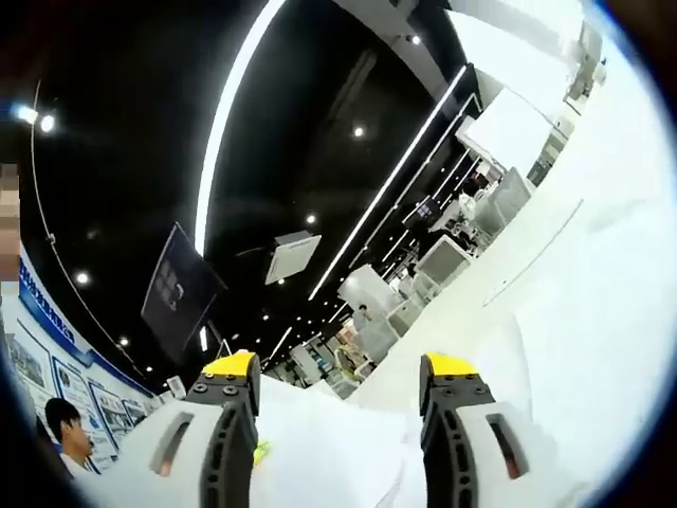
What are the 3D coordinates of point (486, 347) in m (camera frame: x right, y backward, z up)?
(0.200, -0.237, -0.123)

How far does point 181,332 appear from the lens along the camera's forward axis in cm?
72.7

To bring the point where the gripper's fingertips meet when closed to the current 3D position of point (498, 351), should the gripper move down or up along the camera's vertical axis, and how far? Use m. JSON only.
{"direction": "down", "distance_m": 0.059}

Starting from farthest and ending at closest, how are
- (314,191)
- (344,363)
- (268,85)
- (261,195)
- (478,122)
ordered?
(314,191) → (261,195) → (344,363) → (268,85) → (478,122)

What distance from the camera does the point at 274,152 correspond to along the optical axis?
241.4cm

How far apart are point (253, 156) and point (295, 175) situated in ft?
2.440

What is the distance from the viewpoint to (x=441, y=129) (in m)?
4.160

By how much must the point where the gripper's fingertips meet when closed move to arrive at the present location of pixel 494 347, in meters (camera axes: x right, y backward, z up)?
(0.187, -0.089, -0.060)

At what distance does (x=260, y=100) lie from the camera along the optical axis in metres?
1.786

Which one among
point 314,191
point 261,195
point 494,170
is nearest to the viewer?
point 261,195

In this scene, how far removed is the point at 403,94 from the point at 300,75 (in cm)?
189.6

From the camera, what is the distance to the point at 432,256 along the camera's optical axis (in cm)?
180.8

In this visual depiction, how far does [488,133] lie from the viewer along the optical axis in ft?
4.270

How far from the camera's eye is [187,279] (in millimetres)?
695

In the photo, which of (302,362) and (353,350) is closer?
(353,350)

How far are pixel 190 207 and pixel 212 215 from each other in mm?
322

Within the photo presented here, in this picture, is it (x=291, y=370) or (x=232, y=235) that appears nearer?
(x=232, y=235)

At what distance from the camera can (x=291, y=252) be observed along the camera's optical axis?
138.16 inches

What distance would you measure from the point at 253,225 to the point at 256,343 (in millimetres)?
3663

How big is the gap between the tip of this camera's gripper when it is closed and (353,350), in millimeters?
2592

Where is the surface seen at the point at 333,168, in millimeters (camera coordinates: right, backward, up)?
(-82, -3254, 1360)

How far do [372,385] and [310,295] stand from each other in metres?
5.122

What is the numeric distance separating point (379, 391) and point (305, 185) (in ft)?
10.077

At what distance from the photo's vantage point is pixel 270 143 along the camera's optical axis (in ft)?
7.496

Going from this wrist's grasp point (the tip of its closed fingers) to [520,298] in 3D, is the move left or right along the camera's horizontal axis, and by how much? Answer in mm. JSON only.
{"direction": "right", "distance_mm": 259}

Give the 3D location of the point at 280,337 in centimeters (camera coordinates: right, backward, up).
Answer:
(-145.2, -518.8, -200.1)

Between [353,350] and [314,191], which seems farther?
[314,191]
